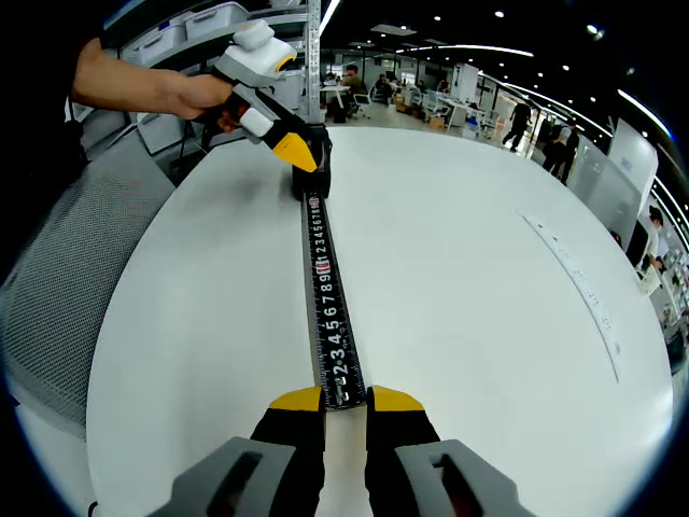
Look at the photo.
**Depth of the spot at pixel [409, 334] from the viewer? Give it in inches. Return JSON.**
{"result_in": 5.9}

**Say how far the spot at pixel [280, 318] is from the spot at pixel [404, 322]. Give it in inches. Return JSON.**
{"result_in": 3.5}

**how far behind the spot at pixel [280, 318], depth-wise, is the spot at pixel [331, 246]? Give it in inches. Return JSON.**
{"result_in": 1.3}

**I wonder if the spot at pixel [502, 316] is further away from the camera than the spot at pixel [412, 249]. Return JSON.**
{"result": false}

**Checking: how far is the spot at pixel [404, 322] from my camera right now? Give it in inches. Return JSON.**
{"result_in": 6.2}

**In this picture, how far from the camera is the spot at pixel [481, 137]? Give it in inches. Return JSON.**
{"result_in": 135.0}

